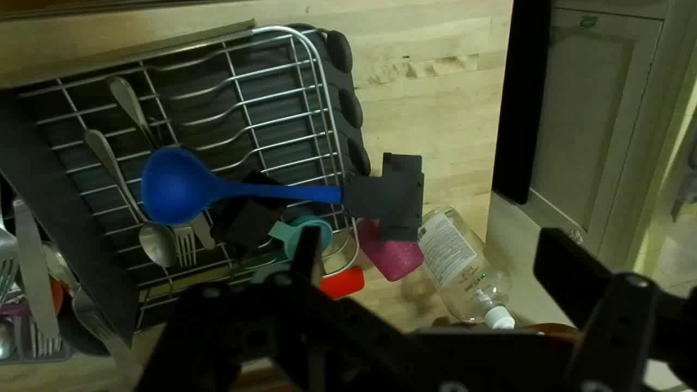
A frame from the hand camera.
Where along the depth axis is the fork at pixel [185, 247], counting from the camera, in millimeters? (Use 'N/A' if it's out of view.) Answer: 544 mm
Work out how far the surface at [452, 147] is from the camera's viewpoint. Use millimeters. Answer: 621 mm
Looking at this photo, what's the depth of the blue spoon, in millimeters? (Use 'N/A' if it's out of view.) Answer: 436 mm
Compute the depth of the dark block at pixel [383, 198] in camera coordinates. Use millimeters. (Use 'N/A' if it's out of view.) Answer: 432 mm
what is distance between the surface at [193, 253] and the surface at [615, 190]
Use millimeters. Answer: 881 mm
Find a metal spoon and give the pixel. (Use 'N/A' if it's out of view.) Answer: [158, 245]
